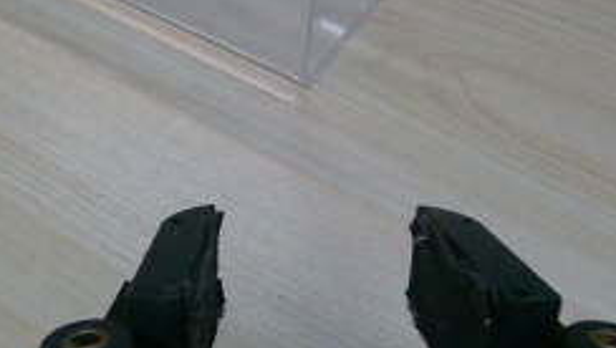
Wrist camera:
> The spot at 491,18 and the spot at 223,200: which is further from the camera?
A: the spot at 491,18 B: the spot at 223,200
A
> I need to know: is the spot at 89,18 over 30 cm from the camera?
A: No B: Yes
A
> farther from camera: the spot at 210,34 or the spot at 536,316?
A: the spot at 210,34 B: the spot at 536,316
A
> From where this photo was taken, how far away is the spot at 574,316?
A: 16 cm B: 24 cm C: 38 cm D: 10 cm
A
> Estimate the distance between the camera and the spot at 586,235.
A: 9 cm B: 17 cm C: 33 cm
B
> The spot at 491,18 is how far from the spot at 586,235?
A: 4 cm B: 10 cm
B
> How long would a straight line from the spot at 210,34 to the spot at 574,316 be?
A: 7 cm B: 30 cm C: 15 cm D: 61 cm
C
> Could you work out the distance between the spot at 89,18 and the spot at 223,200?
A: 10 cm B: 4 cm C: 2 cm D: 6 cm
A
